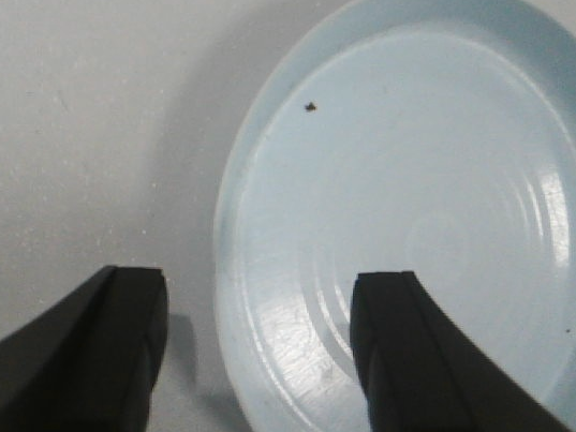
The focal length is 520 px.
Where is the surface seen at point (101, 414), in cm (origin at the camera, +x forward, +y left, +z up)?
(7.4, 2.6, -2.8)

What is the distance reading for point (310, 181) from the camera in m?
0.18

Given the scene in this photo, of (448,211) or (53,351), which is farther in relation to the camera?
(448,211)

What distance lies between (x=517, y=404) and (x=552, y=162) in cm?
17.2

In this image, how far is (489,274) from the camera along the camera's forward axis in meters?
0.21

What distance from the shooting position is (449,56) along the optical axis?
0.663ft

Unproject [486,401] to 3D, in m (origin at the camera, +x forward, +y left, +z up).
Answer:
(0.078, -0.028, -0.026)

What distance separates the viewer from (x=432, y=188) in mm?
200

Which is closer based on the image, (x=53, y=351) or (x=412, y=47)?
(x=53, y=351)

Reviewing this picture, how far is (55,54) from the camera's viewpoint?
149mm

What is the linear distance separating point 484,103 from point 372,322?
0.14 metres

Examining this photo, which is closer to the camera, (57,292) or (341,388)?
(57,292)

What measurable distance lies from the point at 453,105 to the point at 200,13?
0.10 m

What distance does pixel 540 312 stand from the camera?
0.22 metres

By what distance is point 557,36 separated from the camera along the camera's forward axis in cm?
20.6

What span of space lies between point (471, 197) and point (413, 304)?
0.12 m

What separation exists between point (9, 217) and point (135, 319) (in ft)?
0.24

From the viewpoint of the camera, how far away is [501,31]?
0.21 m

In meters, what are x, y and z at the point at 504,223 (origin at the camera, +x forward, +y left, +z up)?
(0.213, -0.086, -0.003)

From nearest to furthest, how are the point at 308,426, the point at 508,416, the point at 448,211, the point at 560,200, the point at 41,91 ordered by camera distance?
the point at 508,416
the point at 41,91
the point at 308,426
the point at 448,211
the point at 560,200

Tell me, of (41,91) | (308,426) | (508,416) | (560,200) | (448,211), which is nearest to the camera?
(508,416)

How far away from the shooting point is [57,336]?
83 mm

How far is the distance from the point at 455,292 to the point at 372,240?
0.04 meters
